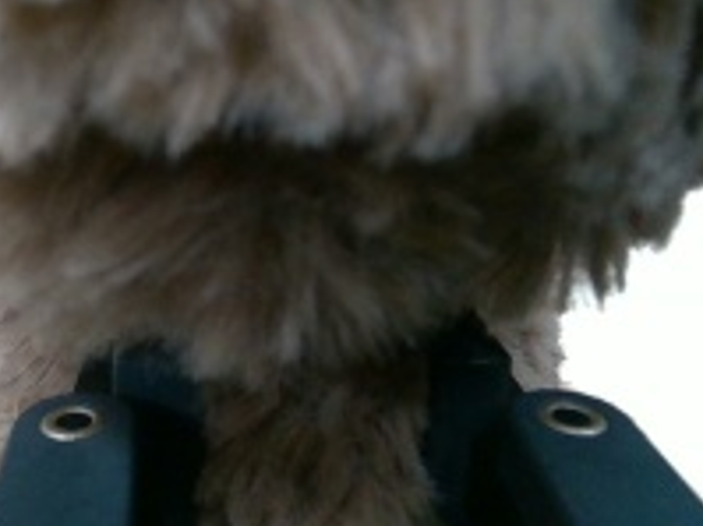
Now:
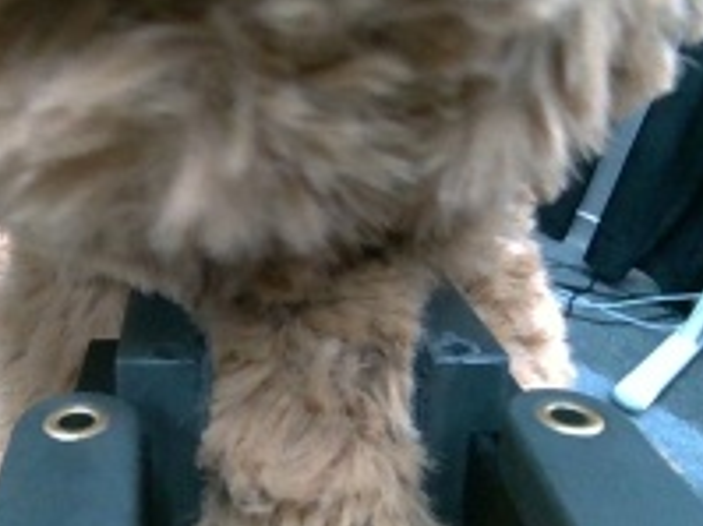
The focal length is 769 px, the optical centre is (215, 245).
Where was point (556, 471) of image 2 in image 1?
on the gripper
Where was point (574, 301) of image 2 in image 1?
hidden
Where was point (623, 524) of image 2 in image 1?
on the gripper
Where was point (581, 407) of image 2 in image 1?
on the gripper
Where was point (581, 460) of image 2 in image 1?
on the gripper
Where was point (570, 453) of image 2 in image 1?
on the gripper
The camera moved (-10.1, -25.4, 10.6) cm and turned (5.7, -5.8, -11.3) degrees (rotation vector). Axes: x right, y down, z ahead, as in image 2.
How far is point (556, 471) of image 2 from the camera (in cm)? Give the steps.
Match in image 1: it moves with the camera, so can't triangulate
Depth ≈ 6.4 cm
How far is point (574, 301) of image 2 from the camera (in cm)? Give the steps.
Match in image 1: hidden, so can't triangulate
Depth ≈ 193.9 cm
